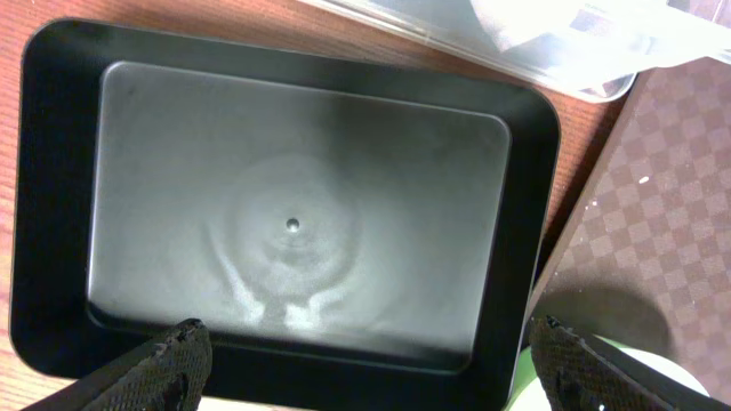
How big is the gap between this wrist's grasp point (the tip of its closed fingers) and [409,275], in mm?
140

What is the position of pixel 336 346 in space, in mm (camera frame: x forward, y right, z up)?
(237, -20, -90)

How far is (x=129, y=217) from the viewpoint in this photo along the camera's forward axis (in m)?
0.228

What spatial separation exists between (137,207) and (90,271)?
52 mm

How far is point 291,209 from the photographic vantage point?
0.228 metres

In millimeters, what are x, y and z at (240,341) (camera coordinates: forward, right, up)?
(237, -82, -87)

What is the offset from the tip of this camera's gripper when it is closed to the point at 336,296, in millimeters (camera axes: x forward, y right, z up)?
(138, -19, -23)

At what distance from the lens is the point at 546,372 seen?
82 mm

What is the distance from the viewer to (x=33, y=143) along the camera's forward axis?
0.189 m

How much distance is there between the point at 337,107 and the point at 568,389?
0.186m

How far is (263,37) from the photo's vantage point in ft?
0.718

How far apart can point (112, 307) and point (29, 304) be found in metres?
0.042

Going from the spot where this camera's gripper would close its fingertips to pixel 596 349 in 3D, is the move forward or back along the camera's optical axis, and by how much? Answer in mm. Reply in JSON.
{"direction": "back", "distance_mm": 25}

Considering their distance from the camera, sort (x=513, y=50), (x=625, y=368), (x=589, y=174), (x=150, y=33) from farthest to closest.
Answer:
(x=589, y=174) → (x=513, y=50) → (x=150, y=33) → (x=625, y=368)

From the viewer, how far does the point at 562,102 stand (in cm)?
22.2

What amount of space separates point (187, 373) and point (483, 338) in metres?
0.189

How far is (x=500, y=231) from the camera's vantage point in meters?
0.227

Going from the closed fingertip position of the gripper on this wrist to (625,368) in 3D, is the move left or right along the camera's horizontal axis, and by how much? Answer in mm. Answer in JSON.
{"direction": "right", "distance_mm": 46}

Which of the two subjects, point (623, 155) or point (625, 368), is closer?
point (625, 368)

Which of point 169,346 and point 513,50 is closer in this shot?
point 169,346

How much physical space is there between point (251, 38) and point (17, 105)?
0.149 metres

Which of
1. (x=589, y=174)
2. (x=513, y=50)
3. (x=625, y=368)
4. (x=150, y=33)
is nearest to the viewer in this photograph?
(x=625, y=368)

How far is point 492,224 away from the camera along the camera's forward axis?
229 millimetres

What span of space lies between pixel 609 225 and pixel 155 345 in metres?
0.247

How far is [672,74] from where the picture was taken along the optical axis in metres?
0.220

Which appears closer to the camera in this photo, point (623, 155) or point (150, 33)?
point (150, 33)

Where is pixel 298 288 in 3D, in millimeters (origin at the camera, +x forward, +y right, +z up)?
(233, -43, -52)
